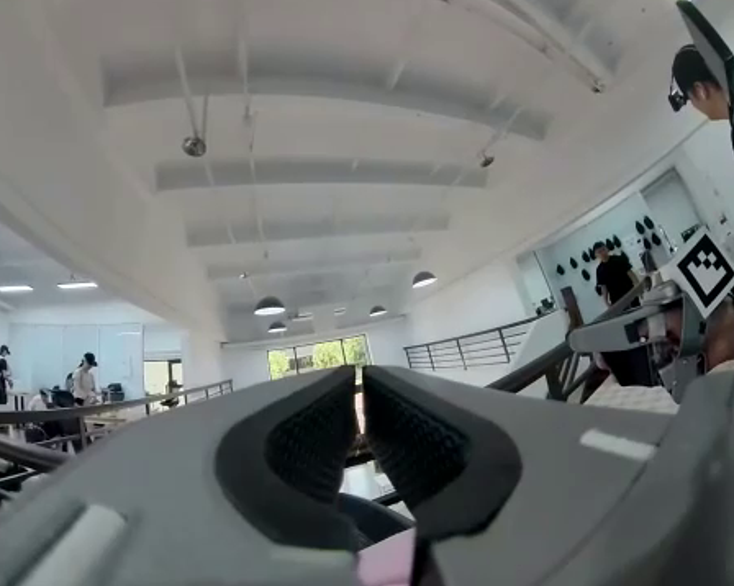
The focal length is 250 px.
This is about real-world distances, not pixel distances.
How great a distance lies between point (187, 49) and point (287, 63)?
3.046 ft

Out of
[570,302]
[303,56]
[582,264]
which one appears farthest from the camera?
[582,264]

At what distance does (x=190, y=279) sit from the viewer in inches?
167.09

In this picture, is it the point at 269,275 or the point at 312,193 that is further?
the point at 269,275

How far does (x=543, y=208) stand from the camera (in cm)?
356.9

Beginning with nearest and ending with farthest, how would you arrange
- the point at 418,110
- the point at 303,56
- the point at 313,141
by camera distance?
the point at 303,56, the point at 418,110, the point at 313,141

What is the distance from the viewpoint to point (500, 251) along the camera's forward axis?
179.95 inches

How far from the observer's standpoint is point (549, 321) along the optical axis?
126.24 inches

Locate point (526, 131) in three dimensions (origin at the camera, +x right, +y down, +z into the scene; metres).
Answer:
(2.544, -2.401, 2.948)

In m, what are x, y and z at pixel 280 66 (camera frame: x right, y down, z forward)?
(-0.803, -2.064, 1.616)

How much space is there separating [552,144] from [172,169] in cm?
577.5

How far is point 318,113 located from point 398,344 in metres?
7.458

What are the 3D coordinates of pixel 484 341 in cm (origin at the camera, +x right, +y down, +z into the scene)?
(269.4, 117.8, 552.5)

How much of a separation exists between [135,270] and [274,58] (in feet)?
9.499

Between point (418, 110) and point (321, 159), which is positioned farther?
point (321, 159)

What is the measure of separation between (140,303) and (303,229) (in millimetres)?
3085

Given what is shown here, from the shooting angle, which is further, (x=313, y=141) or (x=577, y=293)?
(x=577, y=293)

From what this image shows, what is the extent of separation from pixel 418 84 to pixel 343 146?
4.216 ft

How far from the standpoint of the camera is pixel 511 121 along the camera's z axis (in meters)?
2.762

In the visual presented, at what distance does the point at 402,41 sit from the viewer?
1.576 m

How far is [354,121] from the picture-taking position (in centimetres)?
255.9

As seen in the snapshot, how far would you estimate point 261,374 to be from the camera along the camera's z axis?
737.8 cm

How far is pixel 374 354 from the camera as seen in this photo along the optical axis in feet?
26.914
